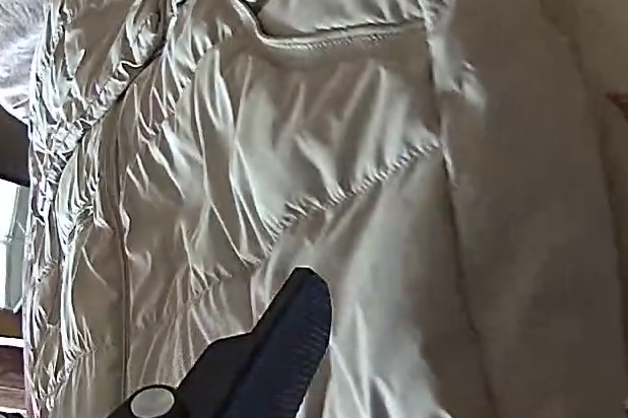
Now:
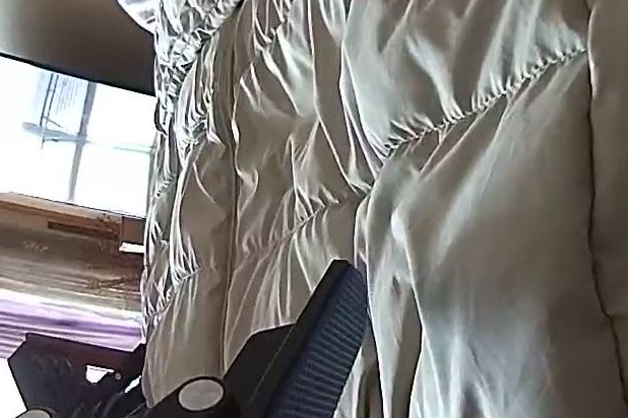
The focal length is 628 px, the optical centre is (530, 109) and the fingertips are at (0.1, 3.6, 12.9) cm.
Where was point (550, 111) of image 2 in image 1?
[419, 192]
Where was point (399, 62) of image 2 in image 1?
[291, 156]
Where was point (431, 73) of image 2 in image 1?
[318, 164]
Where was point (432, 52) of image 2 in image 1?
[318, 147]
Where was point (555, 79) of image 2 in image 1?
[420, 168]
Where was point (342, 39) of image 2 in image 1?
[233, 135]
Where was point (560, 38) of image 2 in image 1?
[421, 137]
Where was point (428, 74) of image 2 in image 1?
[315, 165]
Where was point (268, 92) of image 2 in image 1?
[155, 181]
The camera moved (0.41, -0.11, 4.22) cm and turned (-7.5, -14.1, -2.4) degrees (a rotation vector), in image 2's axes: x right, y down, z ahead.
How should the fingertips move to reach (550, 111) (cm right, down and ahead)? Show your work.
Same point in image 1: (419, 192)
Lens distortion: too large to triangulate
Depth by eye: about 11.0 cm
Right of the camera = (x - centre x) * depth / focal length = (550 - 530) * 11.0 / 628 = 0.4 cm
Down from the camera = (y - centre y) * depth / focal length = (111 - 109) * 11.0 / 628 = 0.0 cm
From the fingertips = (right, down, depth) - fingertips = (0.4, 0.0, 11.0) - (0.1, 3.6, 12.9) = (0.3, -3.6, -1.9) cm
Between the fingers? no
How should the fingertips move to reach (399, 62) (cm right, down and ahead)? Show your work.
Same point in image 1: (291, 156)
Lens distortion: too large to triangulate
Depth by eye: about 15.9 cm
Right of the camera = (x - centre x) * depth / focal length = (399 - 530) * 15.9 / 628 = -3.3 cm
Down from the camera = (y - centre y) * depth / focal length = (62 - 109) * 15.9 / 628 = -1.2 cm
From the fingertips = (right, down, depth) - fingertips = (-3.3, -1.2, 15.9) - (0.1, 3.6, 12.9) = (-3.4, -4.8, 3.0) cm
Between the fingers? no
